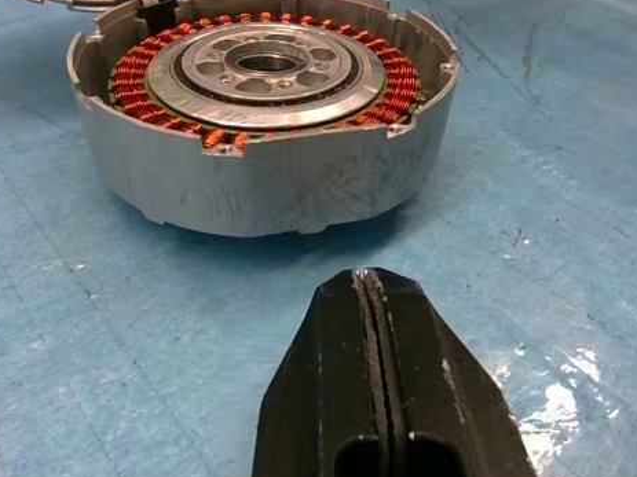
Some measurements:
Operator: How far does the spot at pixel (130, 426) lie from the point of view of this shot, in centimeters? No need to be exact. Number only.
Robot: 10
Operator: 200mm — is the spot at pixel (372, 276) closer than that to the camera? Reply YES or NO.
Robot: YES
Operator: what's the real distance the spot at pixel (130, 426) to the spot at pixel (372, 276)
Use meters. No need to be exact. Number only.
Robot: 0.05
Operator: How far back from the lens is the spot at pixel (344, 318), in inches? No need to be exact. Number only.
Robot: 3
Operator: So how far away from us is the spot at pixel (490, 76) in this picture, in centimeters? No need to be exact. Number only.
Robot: 20
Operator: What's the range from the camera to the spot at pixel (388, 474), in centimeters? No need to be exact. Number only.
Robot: 6
